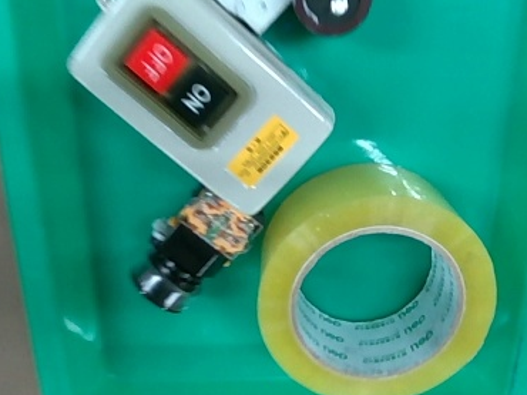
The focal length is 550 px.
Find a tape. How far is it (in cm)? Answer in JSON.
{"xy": [389, 358], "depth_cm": 28.0}
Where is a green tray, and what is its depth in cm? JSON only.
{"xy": [469, 63], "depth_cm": 26.2}
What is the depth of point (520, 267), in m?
0.281
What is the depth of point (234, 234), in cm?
26.3
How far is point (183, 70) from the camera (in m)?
0.211
